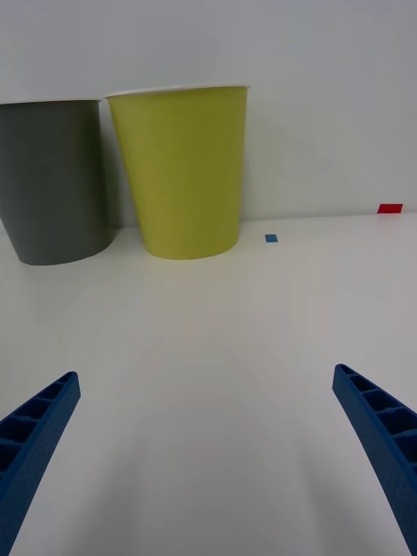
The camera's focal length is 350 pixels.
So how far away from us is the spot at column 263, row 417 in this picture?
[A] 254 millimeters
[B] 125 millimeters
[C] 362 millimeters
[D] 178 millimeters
A
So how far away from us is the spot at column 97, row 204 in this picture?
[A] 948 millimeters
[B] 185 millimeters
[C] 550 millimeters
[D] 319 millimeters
C
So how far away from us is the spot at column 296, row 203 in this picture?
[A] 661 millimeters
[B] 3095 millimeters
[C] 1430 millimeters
A
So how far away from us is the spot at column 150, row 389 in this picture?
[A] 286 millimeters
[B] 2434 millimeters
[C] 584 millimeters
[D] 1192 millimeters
A
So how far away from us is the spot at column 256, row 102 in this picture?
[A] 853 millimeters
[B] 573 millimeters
B
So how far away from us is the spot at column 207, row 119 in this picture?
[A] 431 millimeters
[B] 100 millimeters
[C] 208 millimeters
A
